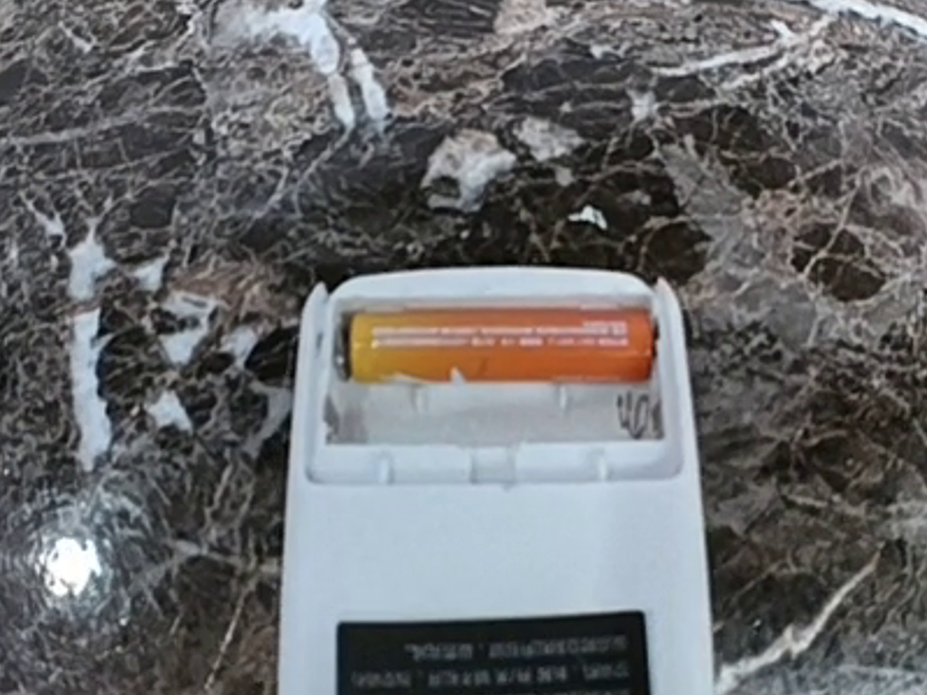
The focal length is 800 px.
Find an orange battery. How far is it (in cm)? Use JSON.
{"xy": [456, 342], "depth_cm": 11.2}
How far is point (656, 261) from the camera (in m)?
0.132
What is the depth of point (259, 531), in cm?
11.7
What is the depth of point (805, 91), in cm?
14.3
